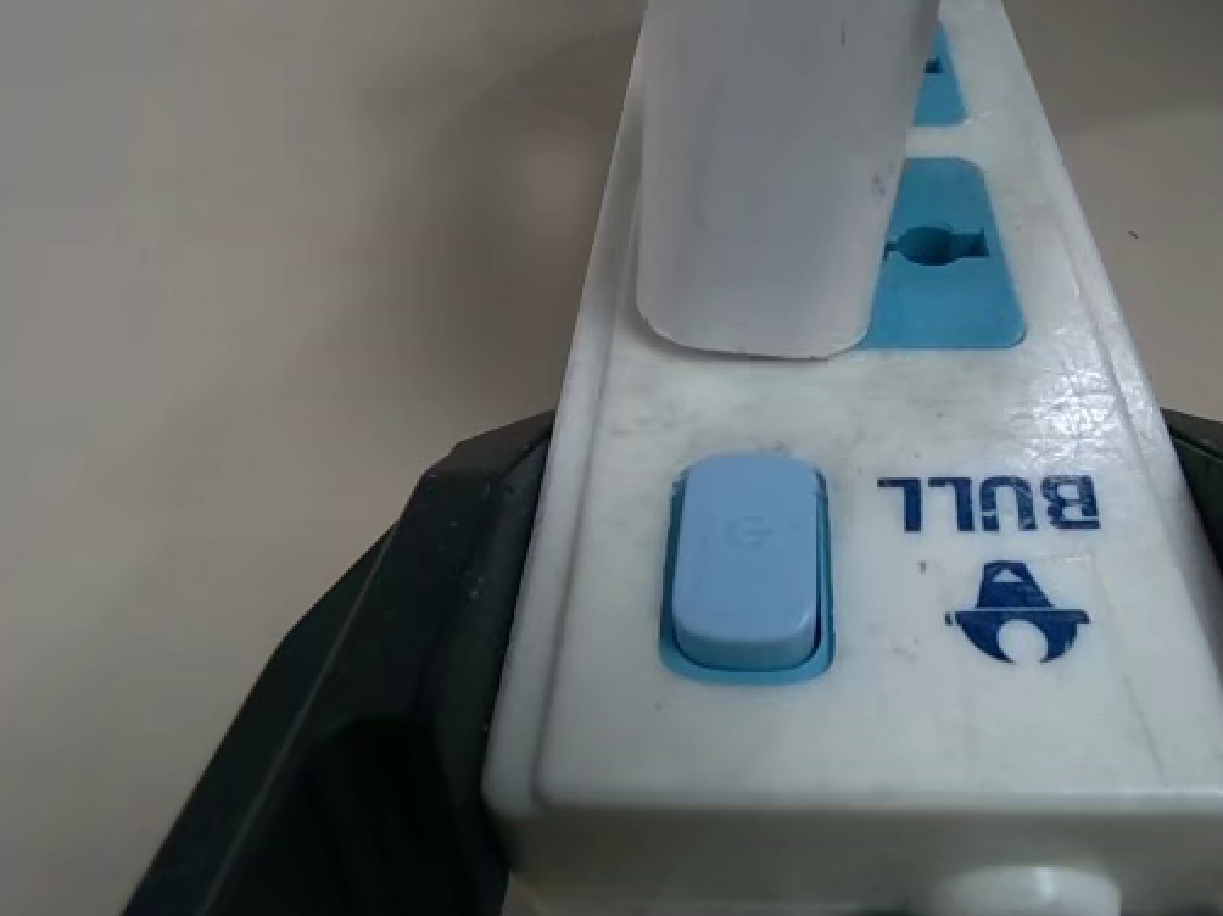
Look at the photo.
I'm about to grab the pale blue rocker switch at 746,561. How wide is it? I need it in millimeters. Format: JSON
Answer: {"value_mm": 12}
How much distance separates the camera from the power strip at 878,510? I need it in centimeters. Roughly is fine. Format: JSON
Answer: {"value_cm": 8}
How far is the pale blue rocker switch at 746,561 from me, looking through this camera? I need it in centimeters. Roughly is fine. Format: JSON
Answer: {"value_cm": 7}
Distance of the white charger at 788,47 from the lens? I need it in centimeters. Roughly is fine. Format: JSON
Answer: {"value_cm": 7}
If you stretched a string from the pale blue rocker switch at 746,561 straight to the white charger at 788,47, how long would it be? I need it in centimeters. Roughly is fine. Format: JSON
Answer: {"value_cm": 4}
